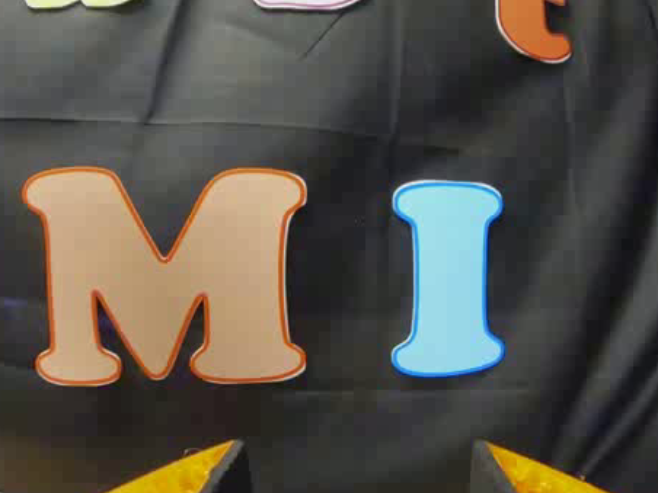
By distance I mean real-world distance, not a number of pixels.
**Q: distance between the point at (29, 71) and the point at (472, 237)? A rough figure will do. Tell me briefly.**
0.64 metres or so.

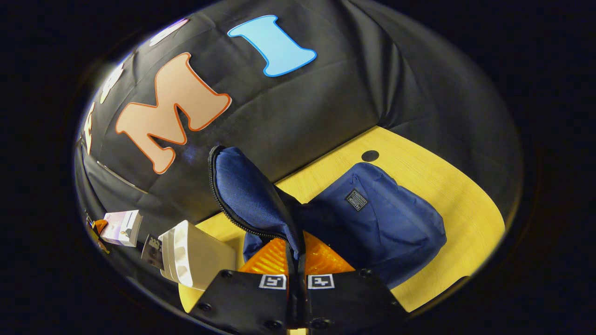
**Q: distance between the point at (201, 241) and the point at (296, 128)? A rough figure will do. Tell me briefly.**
0.43 metres or so.

